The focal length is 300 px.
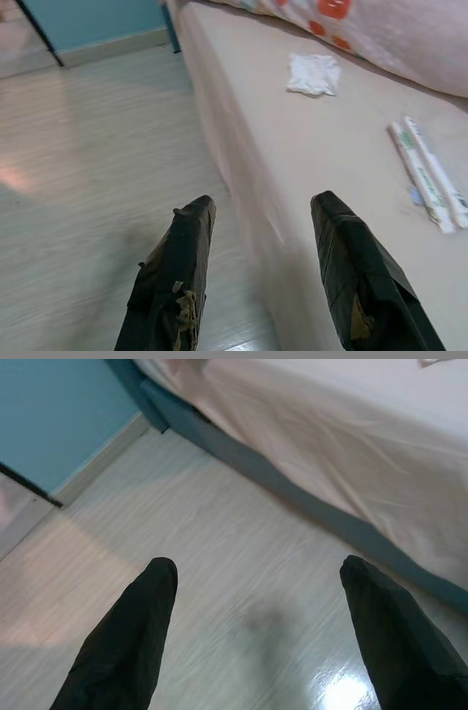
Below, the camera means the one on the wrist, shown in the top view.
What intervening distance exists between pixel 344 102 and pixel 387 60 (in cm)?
7.6

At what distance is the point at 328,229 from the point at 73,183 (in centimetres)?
94.3

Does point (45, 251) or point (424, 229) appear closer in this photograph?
point (424, 229)

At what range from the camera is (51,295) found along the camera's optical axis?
771mm

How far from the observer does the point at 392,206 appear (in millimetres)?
308

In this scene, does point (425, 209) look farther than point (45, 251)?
No

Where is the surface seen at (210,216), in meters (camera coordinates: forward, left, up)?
(0.098, 0.008, -0.015)

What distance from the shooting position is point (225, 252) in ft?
2.424

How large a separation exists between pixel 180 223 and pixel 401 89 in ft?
1.347

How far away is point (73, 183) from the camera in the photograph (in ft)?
2.891

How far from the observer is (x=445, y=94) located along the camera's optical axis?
1.241ft

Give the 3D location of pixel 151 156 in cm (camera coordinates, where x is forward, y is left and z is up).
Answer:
(90.6, 25.5, 4.6)

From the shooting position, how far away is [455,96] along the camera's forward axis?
14.55 inches

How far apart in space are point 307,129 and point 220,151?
0.204m

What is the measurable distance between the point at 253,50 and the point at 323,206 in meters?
0.418

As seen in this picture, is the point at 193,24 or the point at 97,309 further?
the point at 97,309

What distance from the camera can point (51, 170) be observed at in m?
0.906

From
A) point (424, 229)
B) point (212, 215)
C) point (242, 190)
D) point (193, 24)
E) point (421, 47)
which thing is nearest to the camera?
point (212, 215)

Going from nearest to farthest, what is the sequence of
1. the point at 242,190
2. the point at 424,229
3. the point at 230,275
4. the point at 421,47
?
the point at 424,229 < the point at 421,47 < the point at 242,190 < the point at 230,275

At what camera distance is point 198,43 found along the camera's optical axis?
534 mm

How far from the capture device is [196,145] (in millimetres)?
912

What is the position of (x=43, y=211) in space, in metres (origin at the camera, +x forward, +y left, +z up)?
(0.851, 0.548, -0.117)

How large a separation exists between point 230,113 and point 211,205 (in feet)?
1.139
